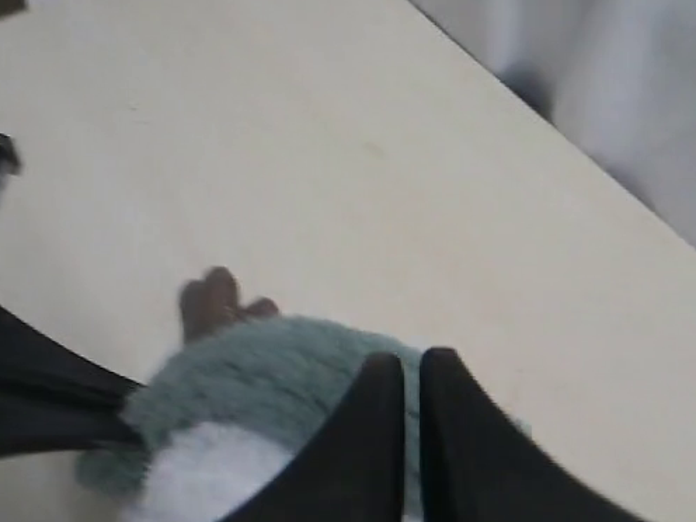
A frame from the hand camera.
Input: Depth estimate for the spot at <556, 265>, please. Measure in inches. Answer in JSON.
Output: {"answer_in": 16.5}
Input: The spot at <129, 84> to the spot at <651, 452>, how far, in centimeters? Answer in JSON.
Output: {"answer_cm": 40.0}
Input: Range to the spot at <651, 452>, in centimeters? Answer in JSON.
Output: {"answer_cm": 36.0}
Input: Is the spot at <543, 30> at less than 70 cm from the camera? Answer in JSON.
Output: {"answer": true}
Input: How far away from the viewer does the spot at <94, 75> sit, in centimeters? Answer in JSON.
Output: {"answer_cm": 48.8}
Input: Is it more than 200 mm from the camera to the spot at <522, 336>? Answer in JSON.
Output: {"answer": true}
